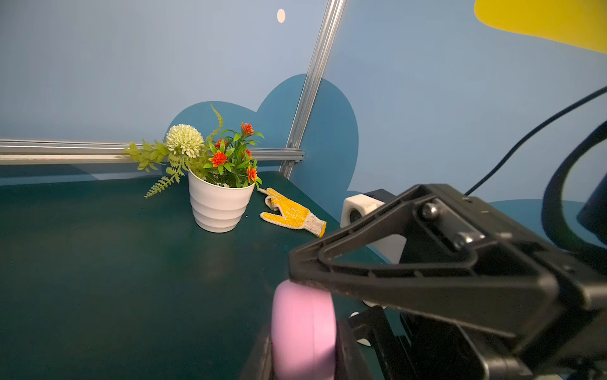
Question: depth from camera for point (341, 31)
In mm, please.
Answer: 592 millimeters

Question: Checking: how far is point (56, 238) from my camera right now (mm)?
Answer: 329 millimeters

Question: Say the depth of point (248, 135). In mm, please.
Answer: 402 millimeters

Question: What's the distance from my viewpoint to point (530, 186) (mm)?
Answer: 415 millimeters

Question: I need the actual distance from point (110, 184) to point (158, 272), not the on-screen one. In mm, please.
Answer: 260 millimeters

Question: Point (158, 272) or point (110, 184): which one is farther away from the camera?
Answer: point (110, 184)

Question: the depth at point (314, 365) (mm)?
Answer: 73 millimeters

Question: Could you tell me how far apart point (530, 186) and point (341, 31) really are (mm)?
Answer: 564 millimeters

